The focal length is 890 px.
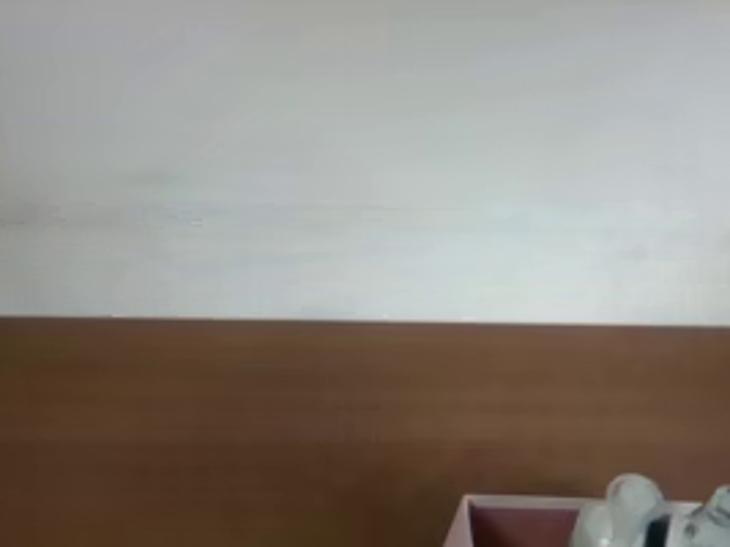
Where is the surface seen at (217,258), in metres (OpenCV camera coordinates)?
(-0.138, -0.013, 0.821)

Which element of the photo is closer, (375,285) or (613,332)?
(375,285)

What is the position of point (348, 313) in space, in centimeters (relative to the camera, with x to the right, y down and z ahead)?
(-1.8, 4.1, 88.7)

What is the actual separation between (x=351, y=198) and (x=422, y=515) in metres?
0.279

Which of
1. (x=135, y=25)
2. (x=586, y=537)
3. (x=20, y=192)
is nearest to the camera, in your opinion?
(x=586, y=537)

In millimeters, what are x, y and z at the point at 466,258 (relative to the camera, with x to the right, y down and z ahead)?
(93, -13, 848)

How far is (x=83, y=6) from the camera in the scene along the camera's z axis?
25.47 inches

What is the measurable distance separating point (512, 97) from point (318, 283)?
252 millimetres

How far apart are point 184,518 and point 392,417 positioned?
212mm

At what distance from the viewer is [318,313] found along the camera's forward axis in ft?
2.899

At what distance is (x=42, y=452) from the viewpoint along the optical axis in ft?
2.409

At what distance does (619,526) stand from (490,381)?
28.4 cm

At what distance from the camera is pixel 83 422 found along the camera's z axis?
0.764 metres

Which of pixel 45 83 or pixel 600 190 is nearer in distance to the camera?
pixel 45 83

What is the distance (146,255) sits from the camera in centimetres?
81.0

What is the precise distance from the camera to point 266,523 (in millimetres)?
711

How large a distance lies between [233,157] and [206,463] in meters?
0.261

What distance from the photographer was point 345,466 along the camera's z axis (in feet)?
2.499

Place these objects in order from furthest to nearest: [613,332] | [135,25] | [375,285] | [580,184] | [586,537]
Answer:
1. [613,332]
2. [375,285]
3. [580,184]
4. [135,25]
5. [586,537]

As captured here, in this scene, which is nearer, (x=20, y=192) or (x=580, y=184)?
(x=20, y=192)

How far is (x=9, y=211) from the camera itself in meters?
0.765

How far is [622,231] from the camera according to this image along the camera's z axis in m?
0.844

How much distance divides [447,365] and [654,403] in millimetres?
200
